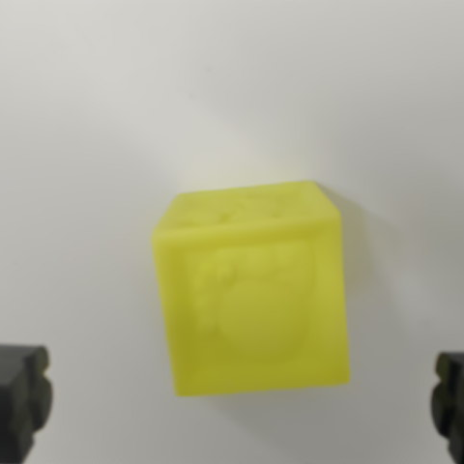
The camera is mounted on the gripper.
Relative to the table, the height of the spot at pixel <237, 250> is five centimetres.
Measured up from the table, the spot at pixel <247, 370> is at five centimetres.
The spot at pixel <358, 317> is zero centimetres above the table.
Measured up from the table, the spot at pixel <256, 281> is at five centimetres.
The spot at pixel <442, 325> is zero centimetres above the table.
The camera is eighteen centimetres above the table.
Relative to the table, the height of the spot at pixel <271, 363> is five centimetres.
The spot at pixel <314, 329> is five centimetres above the table.
